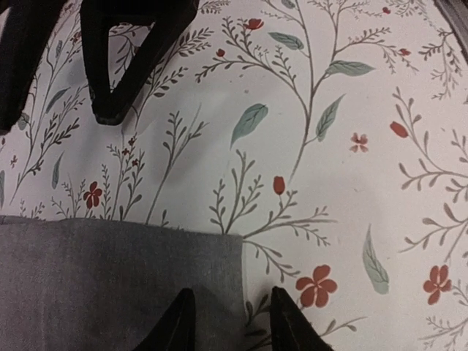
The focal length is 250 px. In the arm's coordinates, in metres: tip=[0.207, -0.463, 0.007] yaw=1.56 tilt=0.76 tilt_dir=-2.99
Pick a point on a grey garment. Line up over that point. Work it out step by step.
Grey garment: at (88, 284)
Going straight down, the gripper lands at: (234, 296)
Error right in the image ~ -0.071 m
Error up in the image ~ -0.002 m
Image right, in the arm's axes = (cos(yaw), sin(yaw)) = (cos(1.56), sin(1.56)) = (0.011, 1.000)
Image up, in the arm's axes = (-sin(yaw), cos(yaw)) = (-1.000, 0.011)
Move = error right * image right + error up * image up = -0.071 * (0.011, 1.000) + (-0.002) * (-1.000, 0.011) = (0.001, -0.071) m
Target = tip + move = (0.207, -0.463) + (0.001, -0.071) = (0.208, -0.534) m
Length of the move = sqrt(0.001**2 + (-0.071)**2) = 0.071 m
Lined up to begin with (within 0.02 m)? 0.071 >= 0.02, so no
